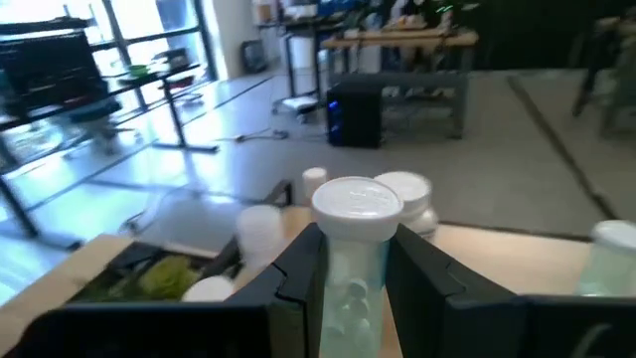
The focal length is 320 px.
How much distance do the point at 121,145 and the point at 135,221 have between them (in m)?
1.490

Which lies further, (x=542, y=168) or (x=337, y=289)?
(x=542, y=168)

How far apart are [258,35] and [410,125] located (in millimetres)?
3561

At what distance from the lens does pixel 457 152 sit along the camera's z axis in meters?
2.610

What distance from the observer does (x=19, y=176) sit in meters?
2.717

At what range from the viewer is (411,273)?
74 millimetres

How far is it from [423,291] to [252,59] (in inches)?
231.66

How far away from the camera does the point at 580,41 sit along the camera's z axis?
3563 millimetres

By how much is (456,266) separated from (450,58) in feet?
10.017

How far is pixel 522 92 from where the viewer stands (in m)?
3.803

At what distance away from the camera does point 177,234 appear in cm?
191.7

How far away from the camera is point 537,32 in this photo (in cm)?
362.0

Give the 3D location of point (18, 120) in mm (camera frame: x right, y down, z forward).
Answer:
(-1459, -283, 1517)

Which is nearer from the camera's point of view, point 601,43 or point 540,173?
point 540,173

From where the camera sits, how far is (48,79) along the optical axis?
1612 mm

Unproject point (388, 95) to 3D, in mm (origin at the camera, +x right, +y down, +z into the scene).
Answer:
(641, -861, 3295)

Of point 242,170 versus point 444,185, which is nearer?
point 444,185

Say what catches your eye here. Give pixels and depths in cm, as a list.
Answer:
- pale green bottle (355,261): 9.3 cm
